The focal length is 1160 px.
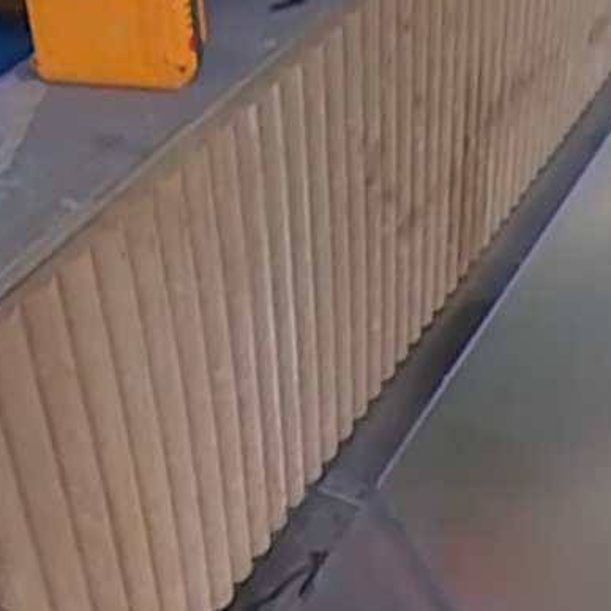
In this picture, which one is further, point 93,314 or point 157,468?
point 157,468

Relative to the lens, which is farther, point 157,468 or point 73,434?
point 157,468

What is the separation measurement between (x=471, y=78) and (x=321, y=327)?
294 millimetres

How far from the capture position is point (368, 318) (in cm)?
99.1

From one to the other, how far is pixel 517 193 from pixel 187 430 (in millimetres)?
668

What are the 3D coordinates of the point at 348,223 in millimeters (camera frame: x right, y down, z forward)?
(31, -61, 881)

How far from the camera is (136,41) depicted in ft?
2.36

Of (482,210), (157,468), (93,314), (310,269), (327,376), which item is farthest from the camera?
(482,210)

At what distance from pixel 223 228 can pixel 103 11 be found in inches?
5.93

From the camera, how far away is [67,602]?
0.68m

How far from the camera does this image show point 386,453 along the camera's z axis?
1.05 meters

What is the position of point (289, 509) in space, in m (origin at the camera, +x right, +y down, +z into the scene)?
(-0.013, 0.165, 0.933)

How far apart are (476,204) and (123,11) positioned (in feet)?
1.86

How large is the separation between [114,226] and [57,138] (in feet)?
0.33

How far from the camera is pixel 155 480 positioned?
2.409 feet

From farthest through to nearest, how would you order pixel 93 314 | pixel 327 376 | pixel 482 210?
pixel 482 210 > pixel 327 376 > pixel 93 314

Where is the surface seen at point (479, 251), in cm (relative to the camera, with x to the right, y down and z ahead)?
(18.0, -5.5, 124.0)

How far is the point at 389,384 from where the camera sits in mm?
1066

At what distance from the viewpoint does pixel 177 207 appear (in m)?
0.67

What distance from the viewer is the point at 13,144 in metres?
0.69

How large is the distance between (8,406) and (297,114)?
29.9 centimetres

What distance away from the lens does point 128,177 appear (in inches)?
24.79

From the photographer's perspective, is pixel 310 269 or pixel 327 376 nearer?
pixel 310 269
